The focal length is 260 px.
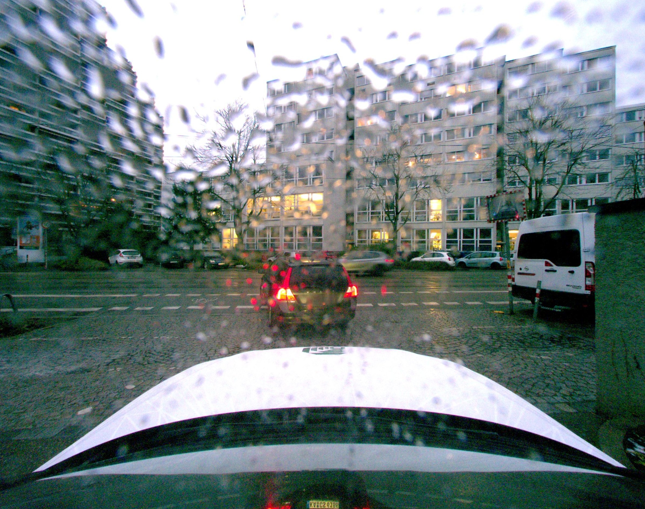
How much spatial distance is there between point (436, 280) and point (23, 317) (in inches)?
572

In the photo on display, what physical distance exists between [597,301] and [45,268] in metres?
27.5

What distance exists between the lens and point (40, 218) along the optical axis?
2057cm

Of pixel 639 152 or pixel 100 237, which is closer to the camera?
pixel 639 152

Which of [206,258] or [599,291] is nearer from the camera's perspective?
[599,291]

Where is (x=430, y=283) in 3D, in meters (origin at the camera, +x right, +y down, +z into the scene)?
(5.00, 1.32, 12.23)

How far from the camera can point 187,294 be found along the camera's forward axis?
9.41 metres

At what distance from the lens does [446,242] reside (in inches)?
1293

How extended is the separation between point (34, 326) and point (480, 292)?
12.8 meters

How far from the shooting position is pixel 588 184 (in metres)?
31.9

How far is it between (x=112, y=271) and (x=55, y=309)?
1334 cm

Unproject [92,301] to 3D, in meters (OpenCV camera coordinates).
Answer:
(-7.23, 1.45, 8.26)

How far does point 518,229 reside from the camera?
735cm

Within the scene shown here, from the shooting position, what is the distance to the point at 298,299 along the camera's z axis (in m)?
5.07

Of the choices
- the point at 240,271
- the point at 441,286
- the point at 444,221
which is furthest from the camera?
the point at 444,221

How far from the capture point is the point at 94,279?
1293 cm

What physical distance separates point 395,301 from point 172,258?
18153mm

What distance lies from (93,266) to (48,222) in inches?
178

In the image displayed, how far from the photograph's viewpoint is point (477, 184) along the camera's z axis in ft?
103

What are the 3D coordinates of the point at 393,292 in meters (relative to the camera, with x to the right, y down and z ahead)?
(2.64, 1.38, 9.82)

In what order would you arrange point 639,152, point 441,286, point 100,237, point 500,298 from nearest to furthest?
point 639,152 → point 500,298 → point 441,286 → point 100,237

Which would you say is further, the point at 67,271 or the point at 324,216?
the point at 324,216

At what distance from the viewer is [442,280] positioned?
13.4m
